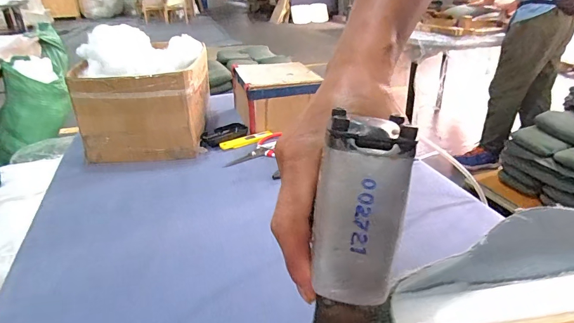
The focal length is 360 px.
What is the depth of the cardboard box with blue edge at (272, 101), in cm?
98.5
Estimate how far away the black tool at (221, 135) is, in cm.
87.4
